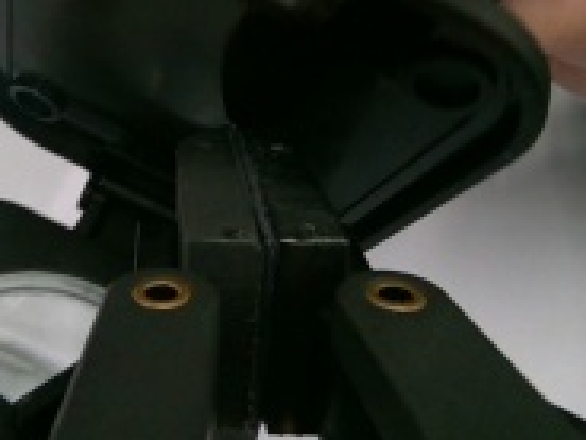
1. Which of the two, the spot at (399, 336) or the spot at (342, 71), is further from the camera?
The spot at (342, 71)
2. How far away from the viewer does the spot at (482, 97) sit?
0.089 m
3. how far away is the spot at (39, 84) from the camera in this shot
0.116 m
4. Find the distance between the spot at (578, 227) and the camera.
0.309 m
